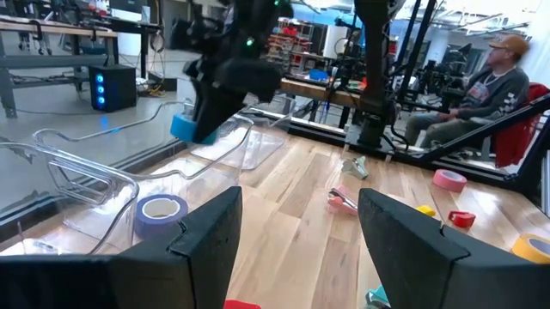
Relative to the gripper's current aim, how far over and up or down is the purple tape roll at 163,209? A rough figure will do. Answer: 0.15m left; 0.12m down
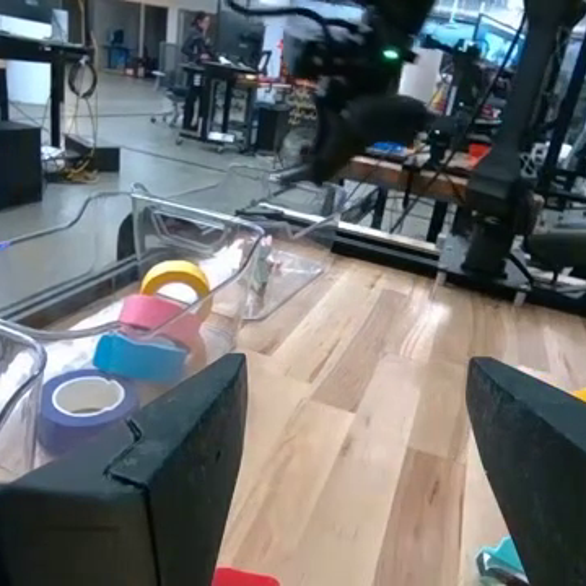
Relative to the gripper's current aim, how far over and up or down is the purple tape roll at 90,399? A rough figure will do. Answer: 0.15m left; 0.12m down
